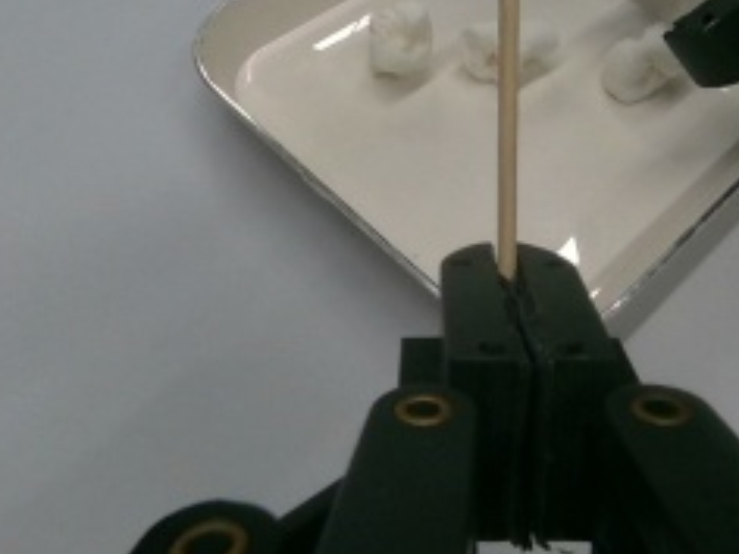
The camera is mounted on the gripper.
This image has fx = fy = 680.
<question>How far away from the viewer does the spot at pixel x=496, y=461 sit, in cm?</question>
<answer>7.6 centimeters</answer>
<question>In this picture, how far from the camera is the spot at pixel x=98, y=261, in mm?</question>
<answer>188 millimeters</answer>
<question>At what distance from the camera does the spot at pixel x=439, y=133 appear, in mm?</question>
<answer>205 millimeters</answer>
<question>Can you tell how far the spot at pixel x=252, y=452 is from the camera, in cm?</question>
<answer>15.9 centimeters</answer>
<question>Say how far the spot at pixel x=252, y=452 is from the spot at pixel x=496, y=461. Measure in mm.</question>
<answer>94 millimeters</answer>
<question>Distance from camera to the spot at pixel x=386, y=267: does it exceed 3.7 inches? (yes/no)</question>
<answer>yes</answer>
